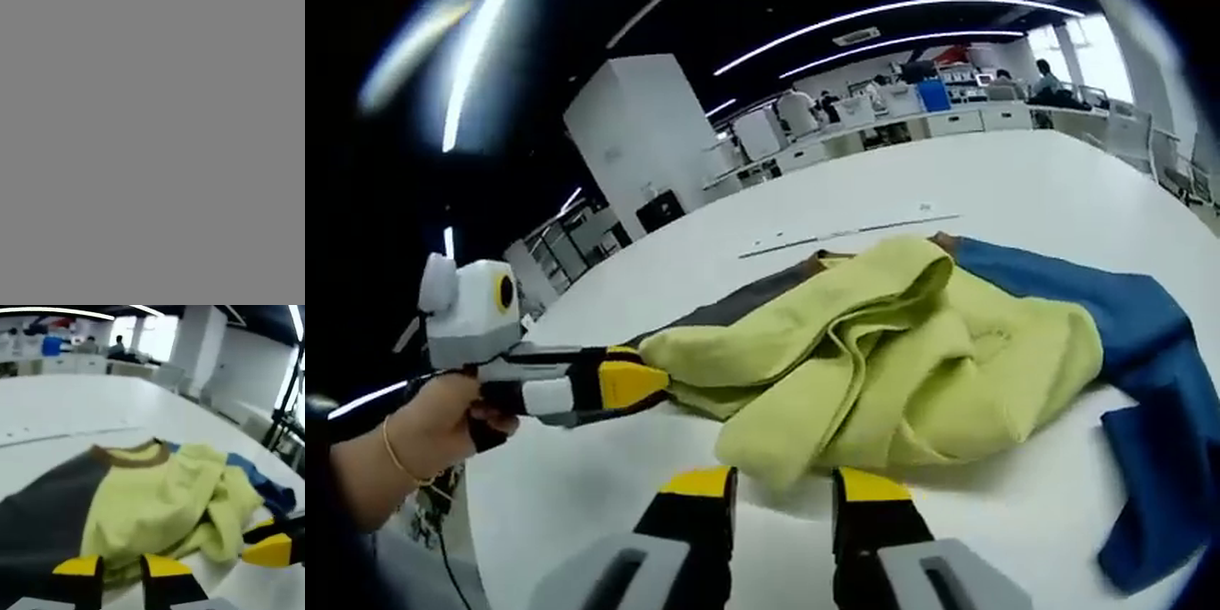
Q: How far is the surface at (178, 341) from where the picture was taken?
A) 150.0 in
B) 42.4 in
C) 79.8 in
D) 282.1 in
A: A
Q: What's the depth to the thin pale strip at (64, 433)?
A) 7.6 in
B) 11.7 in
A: B
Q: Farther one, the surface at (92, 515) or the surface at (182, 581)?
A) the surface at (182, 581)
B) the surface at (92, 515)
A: B
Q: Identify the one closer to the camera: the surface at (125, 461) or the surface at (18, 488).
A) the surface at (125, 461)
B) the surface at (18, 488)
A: B
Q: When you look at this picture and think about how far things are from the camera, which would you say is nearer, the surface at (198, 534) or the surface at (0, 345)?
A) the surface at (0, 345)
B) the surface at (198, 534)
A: B
